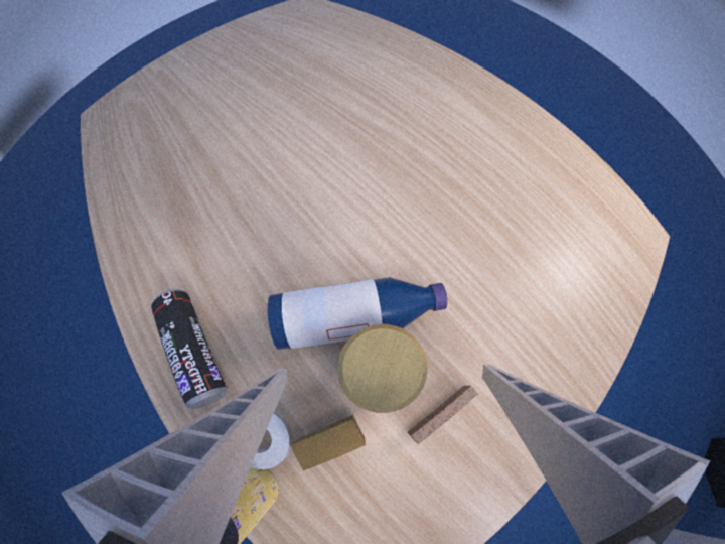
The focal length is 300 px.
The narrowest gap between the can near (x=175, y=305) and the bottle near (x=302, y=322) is 7.4 cm.
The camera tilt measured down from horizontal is 68°.
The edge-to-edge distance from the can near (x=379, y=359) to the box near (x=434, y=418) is 4.0 cm.
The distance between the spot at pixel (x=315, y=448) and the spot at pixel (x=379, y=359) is 12.4 cm.
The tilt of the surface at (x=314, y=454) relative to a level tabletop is 0°.
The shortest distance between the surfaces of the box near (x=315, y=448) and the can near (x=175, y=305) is 9.1 cm.
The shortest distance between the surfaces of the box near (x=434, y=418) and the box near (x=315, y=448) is 4.6 cm.
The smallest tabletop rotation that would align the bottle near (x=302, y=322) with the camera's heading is 79°.
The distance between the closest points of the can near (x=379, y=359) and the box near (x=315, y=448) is 1.7 cm.
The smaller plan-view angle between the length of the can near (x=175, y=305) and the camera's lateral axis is 58°.
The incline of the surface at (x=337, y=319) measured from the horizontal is 27°.
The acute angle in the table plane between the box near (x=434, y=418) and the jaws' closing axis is 36°.
